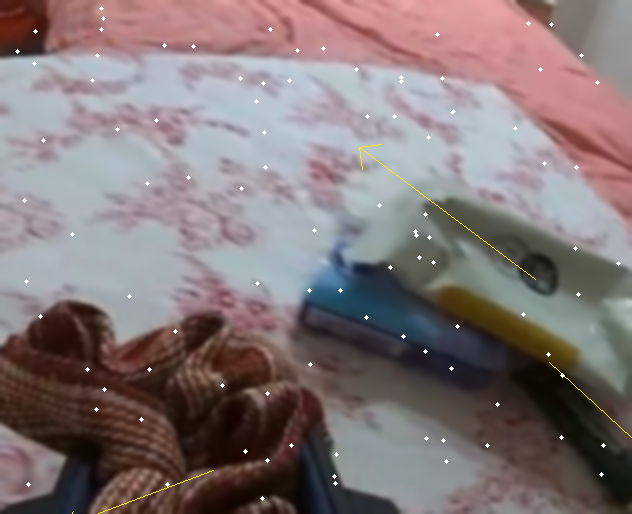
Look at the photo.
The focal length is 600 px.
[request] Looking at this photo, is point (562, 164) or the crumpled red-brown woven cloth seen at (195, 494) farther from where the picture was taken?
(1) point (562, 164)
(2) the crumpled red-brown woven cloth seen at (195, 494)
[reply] 1
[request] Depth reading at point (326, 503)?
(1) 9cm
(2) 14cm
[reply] 1
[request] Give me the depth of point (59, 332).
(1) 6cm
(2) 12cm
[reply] 2
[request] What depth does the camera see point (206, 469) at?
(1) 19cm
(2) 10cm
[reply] 2
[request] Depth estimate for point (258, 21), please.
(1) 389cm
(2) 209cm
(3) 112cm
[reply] 3
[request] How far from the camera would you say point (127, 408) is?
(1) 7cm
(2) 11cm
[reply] 2
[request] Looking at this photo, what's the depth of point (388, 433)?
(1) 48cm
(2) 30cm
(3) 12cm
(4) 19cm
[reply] 4
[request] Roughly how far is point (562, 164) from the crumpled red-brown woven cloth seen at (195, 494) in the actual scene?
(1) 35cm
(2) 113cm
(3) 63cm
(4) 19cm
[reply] 1
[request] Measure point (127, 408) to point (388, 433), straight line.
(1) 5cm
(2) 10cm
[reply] 2
